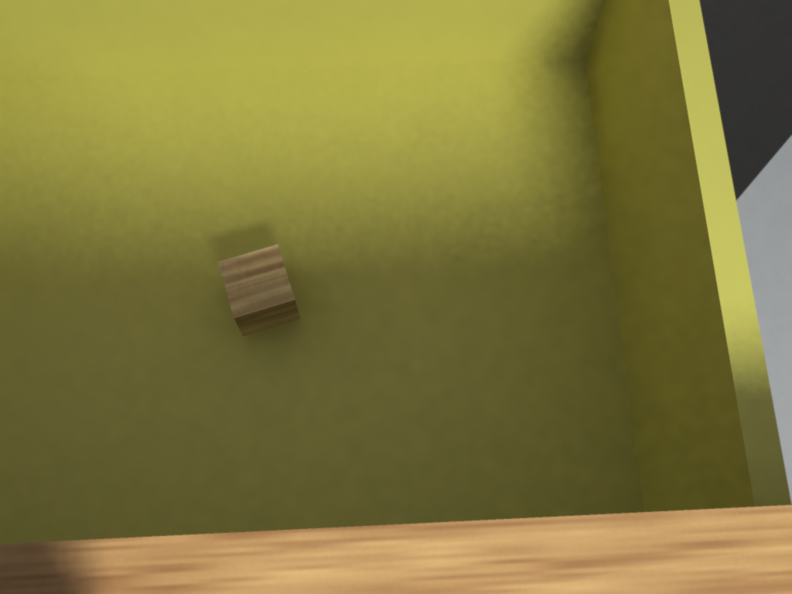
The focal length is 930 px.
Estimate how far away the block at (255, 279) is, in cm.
29.8
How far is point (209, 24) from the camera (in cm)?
30.6
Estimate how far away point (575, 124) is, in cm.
32.8
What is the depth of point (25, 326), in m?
0.30
